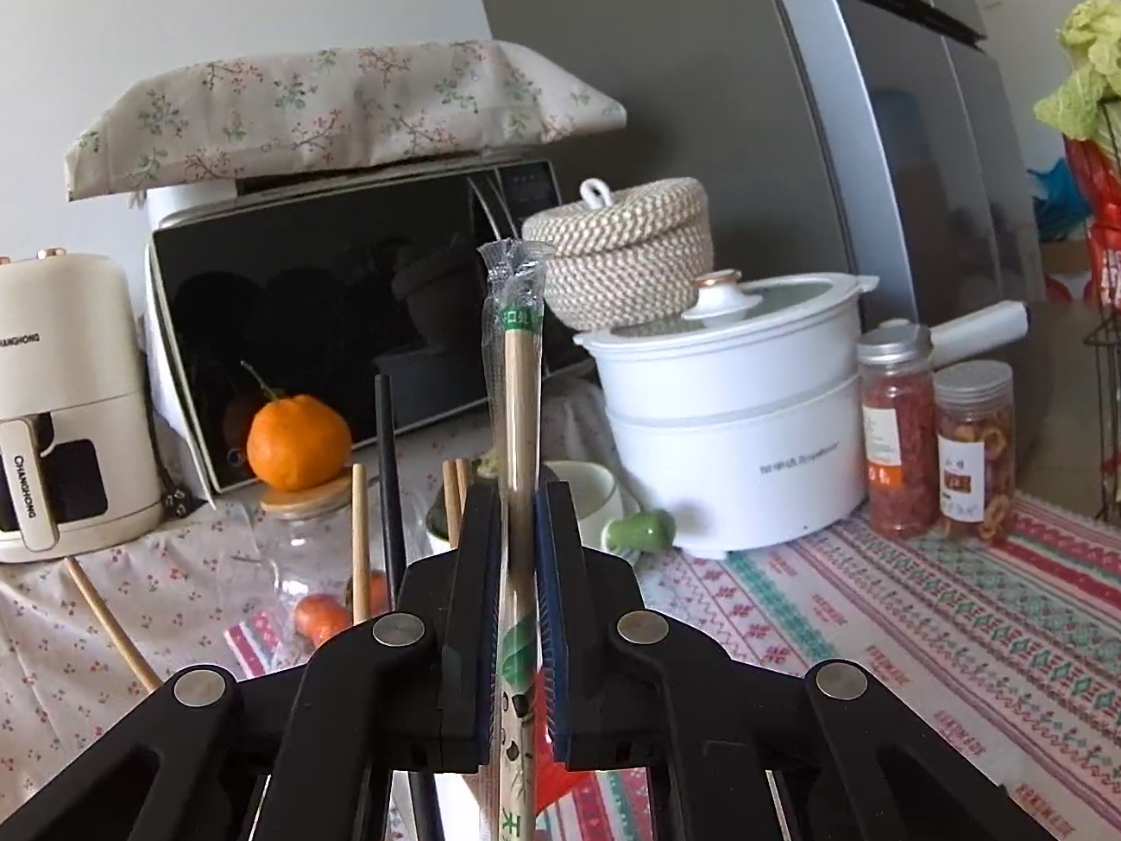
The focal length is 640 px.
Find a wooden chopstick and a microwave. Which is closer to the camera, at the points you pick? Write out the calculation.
Wooden chopstick: at (116, 633), depth ~ 15.3 cm
Microwave: at (303, 287), depth ~ 57.9 cm
Compare the depths: 15.3 < 57.9
Answer: wooden chopstick
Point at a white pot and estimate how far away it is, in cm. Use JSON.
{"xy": [768, 477], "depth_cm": 41.8}
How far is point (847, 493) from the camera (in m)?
0.426
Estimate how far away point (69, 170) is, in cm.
41.0
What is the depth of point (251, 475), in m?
0.539
